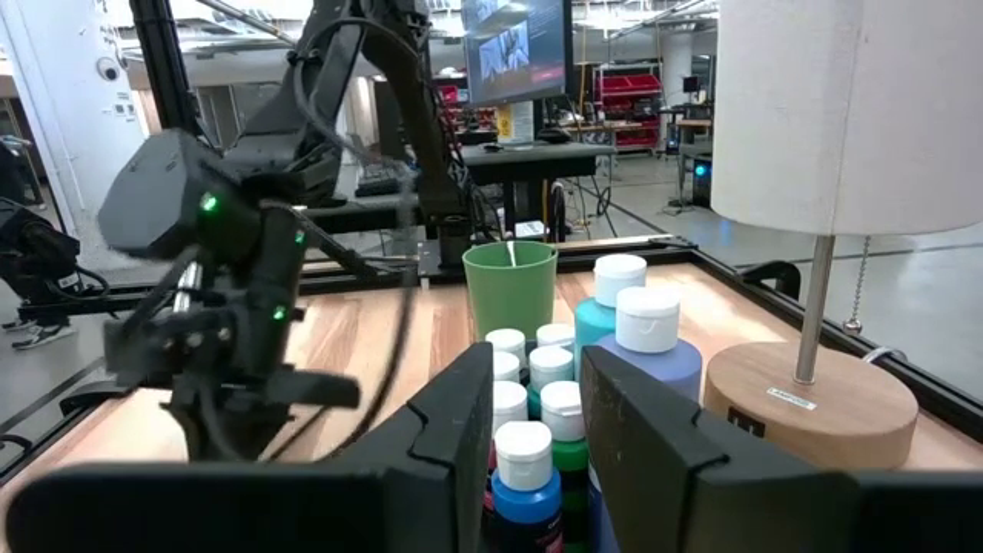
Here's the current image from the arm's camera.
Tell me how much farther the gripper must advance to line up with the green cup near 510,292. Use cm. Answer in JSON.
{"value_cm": 30.1}
